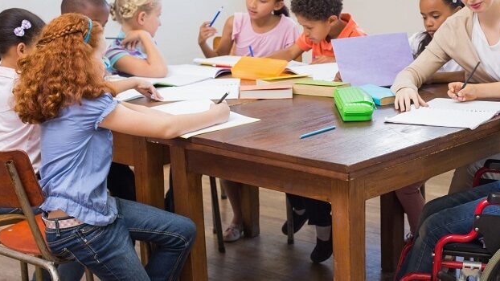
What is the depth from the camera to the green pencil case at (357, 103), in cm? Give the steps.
Edge pixels: (334, 103), (375, 104)
True size parallel to the image plane ≈ 9.9 cm
Size in pixels = √((375 − 334)² + (104 − 103)²) = 41 px
Focal length ≈ 880 px
Distance from the camera = focal length × true size ÷ size in pixels = 880 × 9.9 ÷ 41 = 212.5 cm
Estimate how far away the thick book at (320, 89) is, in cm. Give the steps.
Edge pixels: (294, 81), (348, 86)
True size parallel to the image plane ≈ 15.8 cm
Size in pixels = √((348 − 294)² + (86 − 81)²) = 54 px
Distance from the camera = focal length × true size ÷ size in pixels = 880 × 15.8 ÷ 54 = 257.5 cm
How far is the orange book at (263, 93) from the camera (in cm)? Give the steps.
Edge pixels: (239, 92), (293, 91)
True size parallel to the image plane ≈ 15.4 cm
Size in pixels = √((293 − 239)² + (92 − 91)²) = 54 px
Distance from the camera = focal length × true size ÷ size in pixels = 880 × 15.4 ÷ 54 = 251.0 cm
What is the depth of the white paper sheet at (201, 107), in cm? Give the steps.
Edge pixels: (151, 107), (259, 120)
True size parallel to the image plane ≈ 28.3 cm
Size in pixels = √((259 − 151)² + (120 − 107)²) = 109 px
Distance from the camera = focal length × true size ÷ size in pixels = 880 × 28.3 ÷ 109 = 228.5 cm
